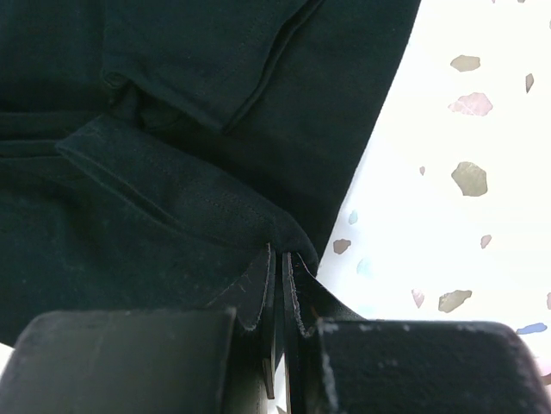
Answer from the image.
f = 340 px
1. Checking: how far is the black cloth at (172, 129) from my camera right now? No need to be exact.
7 in from the camera.
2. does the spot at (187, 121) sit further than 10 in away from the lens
nope
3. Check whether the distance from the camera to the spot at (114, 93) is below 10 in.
yep
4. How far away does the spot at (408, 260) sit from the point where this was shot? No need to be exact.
8 in from the camera.
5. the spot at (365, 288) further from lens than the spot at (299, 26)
yep
